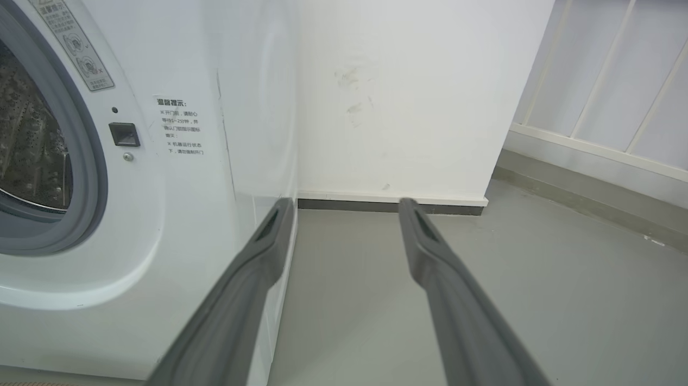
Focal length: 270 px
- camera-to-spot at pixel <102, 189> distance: 0.276 meters
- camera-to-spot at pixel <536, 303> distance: 0.688 meters
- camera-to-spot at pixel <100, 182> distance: 0.272 meters
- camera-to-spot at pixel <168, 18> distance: 0.182 meters
